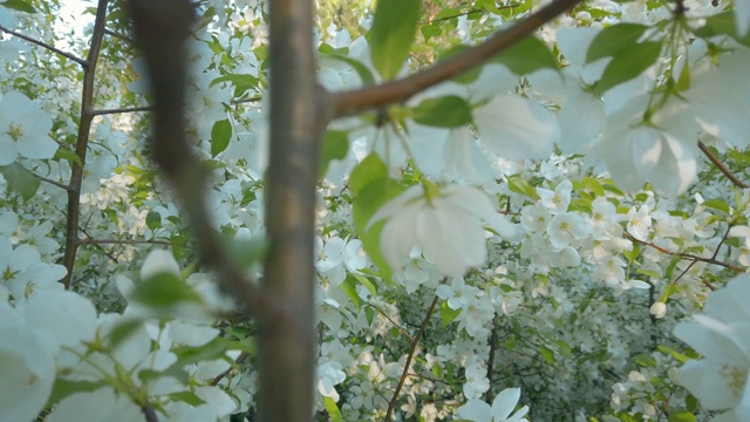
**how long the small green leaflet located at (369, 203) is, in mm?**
Approx. 58 mm.

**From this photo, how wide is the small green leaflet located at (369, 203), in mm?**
Approx. 24 mm.

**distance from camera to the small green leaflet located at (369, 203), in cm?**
Approx. 52.3 cm.

